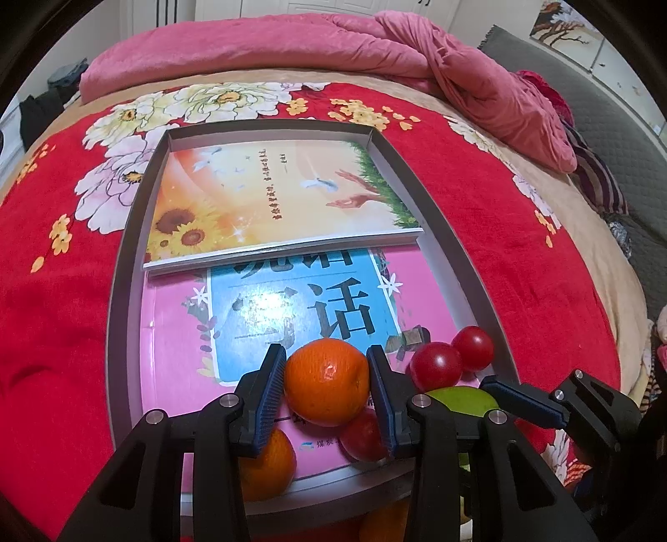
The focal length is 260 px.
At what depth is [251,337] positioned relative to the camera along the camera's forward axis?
139 mm

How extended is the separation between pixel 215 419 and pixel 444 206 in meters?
0.26

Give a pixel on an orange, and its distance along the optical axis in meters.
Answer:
[326,382], 0.098 meters

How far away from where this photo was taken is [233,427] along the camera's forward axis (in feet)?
0.23

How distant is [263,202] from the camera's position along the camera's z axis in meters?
0.18

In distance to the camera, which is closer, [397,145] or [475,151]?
[397,145]

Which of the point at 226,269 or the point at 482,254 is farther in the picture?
the point at 482,254

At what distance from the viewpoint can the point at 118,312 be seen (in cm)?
10.4

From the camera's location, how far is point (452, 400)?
105 millimetres

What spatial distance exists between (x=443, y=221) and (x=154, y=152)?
0.824ft

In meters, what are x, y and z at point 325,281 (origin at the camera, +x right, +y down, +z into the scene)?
(-0.002, -0.003, 0.166)

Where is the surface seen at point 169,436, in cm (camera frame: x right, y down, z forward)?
(-5.1, 4.8, 6.0)

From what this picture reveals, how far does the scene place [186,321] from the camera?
13.4 cm

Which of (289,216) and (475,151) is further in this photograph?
(475,151)

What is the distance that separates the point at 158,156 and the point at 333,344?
0.21m

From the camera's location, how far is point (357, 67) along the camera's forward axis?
1.493ft

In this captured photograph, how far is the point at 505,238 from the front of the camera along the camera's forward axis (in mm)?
232

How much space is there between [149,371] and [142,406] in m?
0.02
